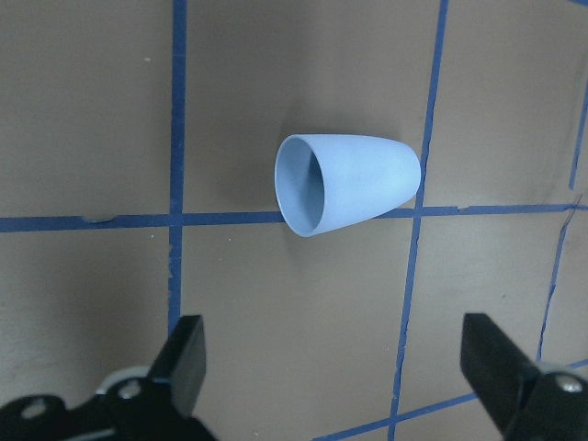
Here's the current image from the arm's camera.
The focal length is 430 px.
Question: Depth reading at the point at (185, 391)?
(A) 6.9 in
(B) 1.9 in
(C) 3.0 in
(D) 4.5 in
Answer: (D)

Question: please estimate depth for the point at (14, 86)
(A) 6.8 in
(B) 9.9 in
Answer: (B)

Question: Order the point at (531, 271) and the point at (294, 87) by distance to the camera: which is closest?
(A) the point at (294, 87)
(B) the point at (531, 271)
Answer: (A)

